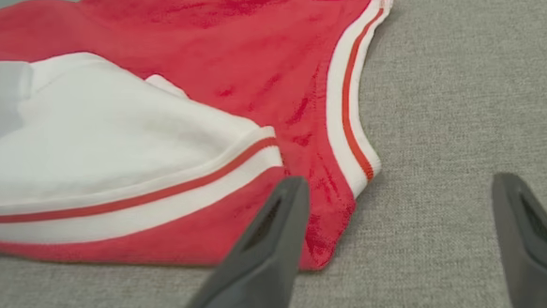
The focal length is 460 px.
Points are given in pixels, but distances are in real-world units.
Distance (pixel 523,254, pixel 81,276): 17.3 centimeters
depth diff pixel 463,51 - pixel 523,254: 14.8 centimeters
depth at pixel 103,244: 19.3 centimeters
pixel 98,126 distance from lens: 21.3 centimeters
